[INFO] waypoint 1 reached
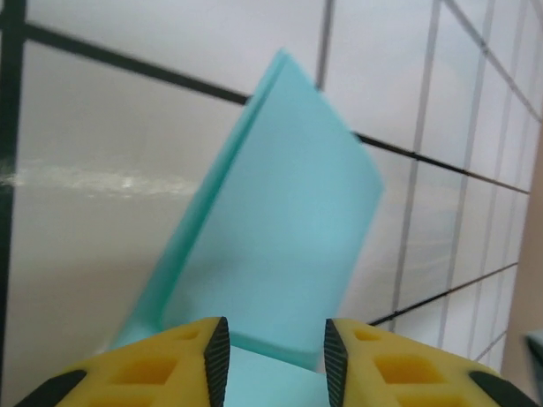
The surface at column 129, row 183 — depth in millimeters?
Maybe 92 millimetres.

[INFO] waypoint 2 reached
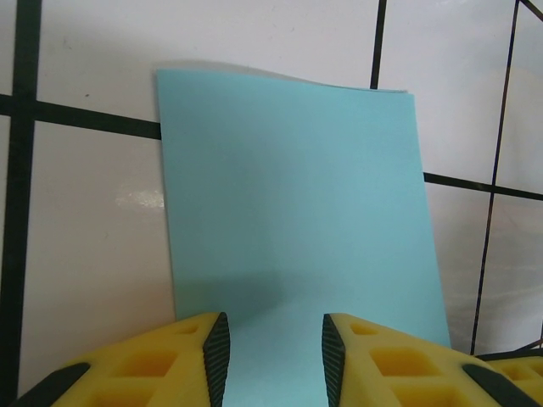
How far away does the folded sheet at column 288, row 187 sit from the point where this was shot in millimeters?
Around 103 millimetres.

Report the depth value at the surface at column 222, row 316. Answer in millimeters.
Close to 90 millimetres.

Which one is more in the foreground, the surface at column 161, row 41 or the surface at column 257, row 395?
The surface at column 161, row 41, I think.

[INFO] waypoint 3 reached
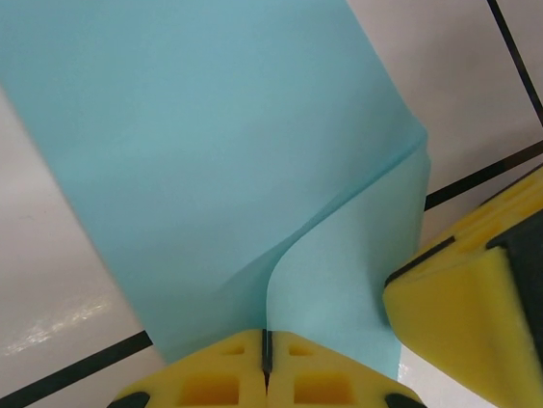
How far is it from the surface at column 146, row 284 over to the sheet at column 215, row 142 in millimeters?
I get 40 millimetres.

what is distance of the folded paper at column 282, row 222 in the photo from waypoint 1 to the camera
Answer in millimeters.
Roughly 136 millimetres.

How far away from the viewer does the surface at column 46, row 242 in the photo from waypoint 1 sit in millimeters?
The surface at column 46, row 242 in the photo from waypoint 1 sits about 80 millimetres away.

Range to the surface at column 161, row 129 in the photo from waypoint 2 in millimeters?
Maybe 81 millimetres.

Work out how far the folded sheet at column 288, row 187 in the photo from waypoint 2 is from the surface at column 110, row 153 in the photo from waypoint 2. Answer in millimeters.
roughly 50 millimetres

